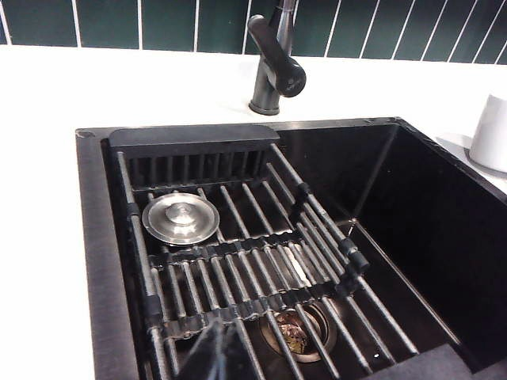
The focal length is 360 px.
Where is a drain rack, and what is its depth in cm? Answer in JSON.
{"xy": [306, 261], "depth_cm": 42.2}
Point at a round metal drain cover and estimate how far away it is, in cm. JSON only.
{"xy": [178, 218], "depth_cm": 40.4}
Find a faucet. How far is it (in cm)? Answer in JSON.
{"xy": [280, 75], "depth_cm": 44.9}
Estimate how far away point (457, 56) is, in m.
0.753
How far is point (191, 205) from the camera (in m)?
0.429
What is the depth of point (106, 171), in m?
0.371
